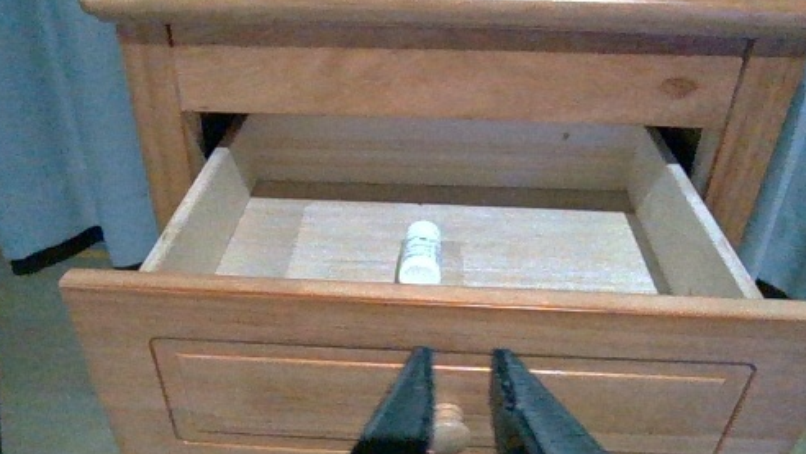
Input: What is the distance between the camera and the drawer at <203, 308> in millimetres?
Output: around 291 mm
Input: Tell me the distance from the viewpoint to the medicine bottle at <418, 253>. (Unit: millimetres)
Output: around 422 mm
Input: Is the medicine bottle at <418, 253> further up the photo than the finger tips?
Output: yes
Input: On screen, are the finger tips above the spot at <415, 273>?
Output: no
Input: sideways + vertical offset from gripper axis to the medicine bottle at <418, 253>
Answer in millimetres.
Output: 5 mm right / 151 mm down
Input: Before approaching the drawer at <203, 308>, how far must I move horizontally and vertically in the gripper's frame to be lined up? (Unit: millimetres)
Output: 95 mm left / 104 mm down
